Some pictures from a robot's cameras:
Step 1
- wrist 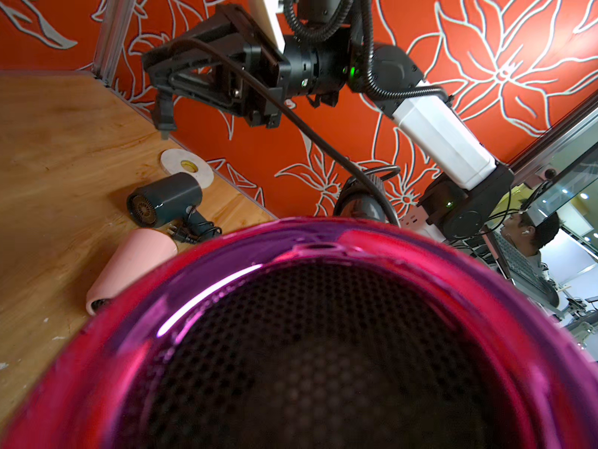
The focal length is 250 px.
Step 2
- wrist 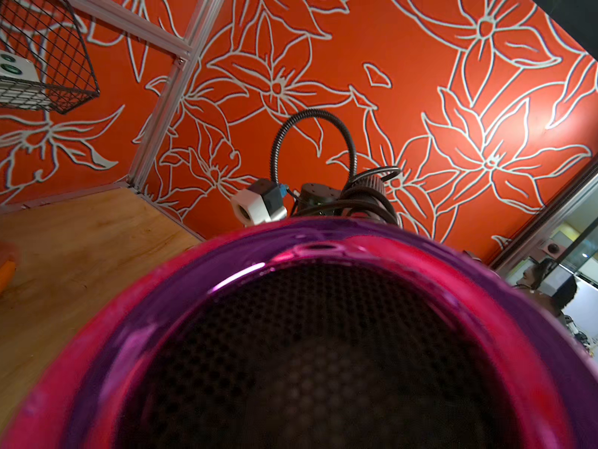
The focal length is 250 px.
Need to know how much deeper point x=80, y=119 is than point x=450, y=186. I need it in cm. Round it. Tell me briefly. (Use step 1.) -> Close to 13 centimetres.
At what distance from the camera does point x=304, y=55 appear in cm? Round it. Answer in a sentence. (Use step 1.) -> It's 22 centimetres away.
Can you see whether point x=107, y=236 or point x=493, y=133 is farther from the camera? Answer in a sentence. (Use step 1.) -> I'd go with point x=493, y=133.
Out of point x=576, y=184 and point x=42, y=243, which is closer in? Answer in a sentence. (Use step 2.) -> It's point x=42, y=243.
